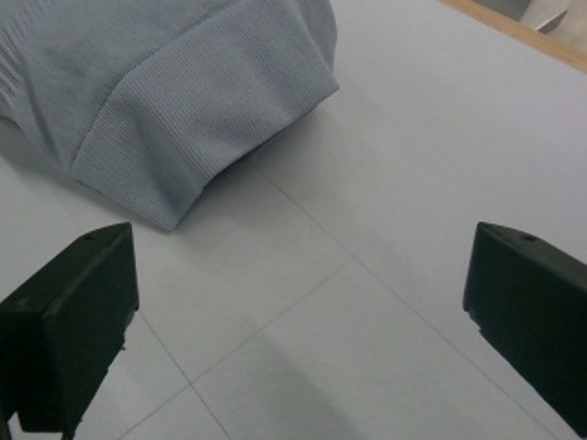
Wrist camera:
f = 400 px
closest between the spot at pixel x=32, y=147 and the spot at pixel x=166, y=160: The spot at pixel x=166, y=160
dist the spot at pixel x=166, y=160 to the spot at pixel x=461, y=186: 0.167m
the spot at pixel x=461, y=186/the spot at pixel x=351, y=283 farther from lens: The spot at pixel x=461, y=186
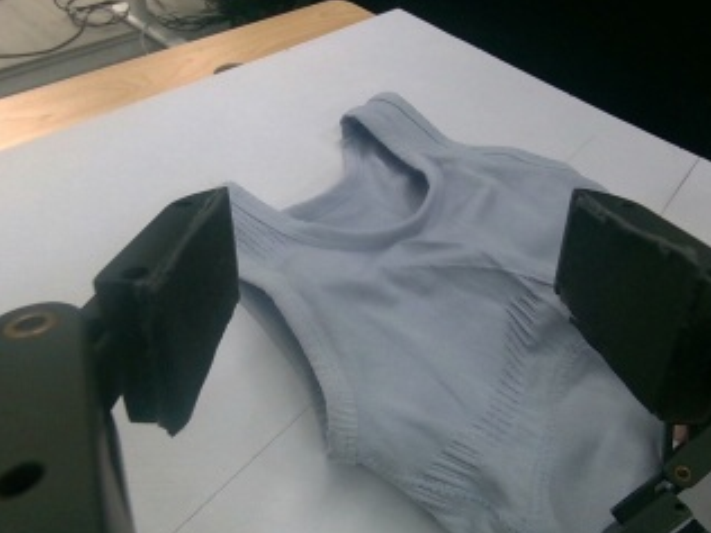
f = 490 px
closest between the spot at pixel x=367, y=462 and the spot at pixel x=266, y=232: The spot at pixel x=367, y=462
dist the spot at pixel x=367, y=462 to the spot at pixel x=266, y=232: 0.152m
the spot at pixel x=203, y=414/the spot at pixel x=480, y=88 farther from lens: The spot at pixel x=480, y=88
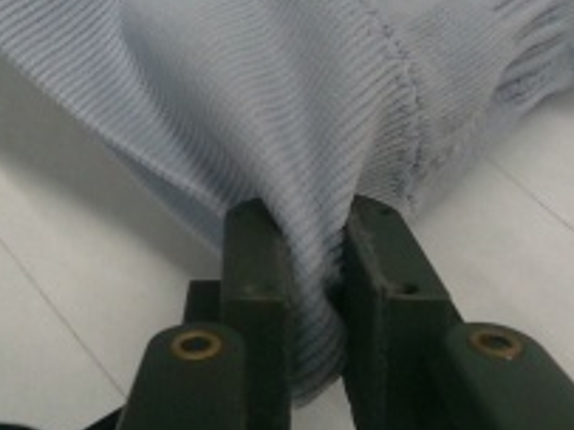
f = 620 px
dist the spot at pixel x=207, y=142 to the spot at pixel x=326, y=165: 0.022m
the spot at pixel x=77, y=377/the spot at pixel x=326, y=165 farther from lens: The spot at pixel x=77, y=377
